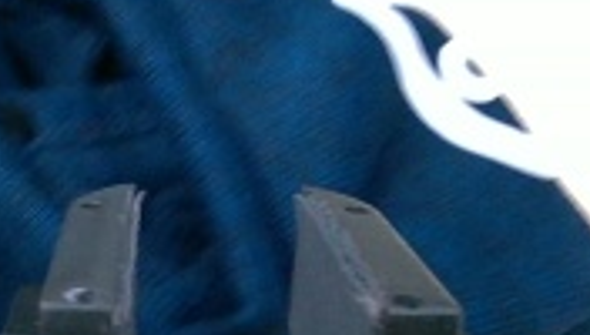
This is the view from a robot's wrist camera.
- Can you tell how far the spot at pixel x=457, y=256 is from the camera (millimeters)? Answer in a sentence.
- From where the picture was taken, the spot at pixel x=457, y=256 is about 179 millimetres away.
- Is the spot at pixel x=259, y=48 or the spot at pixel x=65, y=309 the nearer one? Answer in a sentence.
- Out of the spot at pixel x=259, y=48 and the spot at pixel x=65, y=309, closest to the camera is the spot at pixel x=65, y=309.
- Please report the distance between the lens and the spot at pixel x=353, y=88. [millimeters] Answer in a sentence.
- The spot at pixel x=353, y=88 lies at roughly 186 millimetres from the camera.
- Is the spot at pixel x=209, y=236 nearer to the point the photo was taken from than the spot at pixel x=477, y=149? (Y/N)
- Y.
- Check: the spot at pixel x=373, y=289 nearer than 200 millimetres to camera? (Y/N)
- Y.
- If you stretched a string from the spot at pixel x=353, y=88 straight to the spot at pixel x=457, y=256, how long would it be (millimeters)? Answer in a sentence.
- The straight-line distance between the spot at pixel x=353, y=88 and the spot at pixel x=457, y=256 is 46 millimetres.
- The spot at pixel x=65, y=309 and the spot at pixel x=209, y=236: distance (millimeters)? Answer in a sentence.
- The estimated distance from the spot at pixel x=209, y=236 to the spot at pixel x=65, y=309 is 94 millimetres.
